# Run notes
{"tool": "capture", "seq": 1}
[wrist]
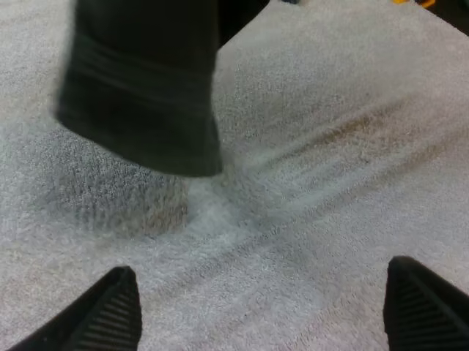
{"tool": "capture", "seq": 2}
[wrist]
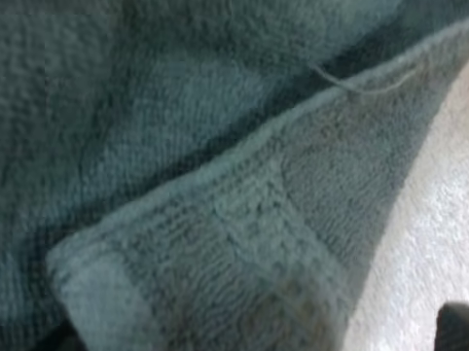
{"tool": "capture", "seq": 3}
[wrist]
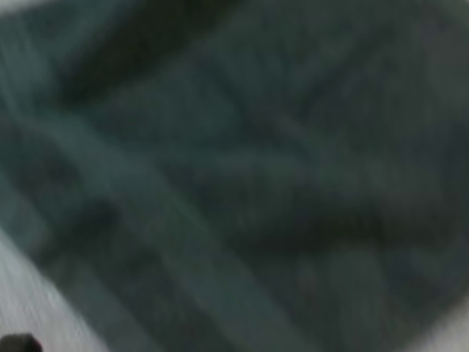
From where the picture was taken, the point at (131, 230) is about 38.1 cm away.
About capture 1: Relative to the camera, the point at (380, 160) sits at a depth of 46.3 cm.
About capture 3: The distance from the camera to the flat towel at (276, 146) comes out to 40.7 cm.
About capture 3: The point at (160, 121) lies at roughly 40.6 cm from the camera.
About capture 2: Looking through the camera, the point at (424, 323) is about 21.1 cm away.
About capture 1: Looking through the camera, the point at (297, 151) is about 45.5 cm away.
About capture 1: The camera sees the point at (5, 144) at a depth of 41.0 cm.
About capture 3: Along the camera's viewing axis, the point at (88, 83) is 41.0 cm out.
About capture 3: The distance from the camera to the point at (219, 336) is 36.5 cm.
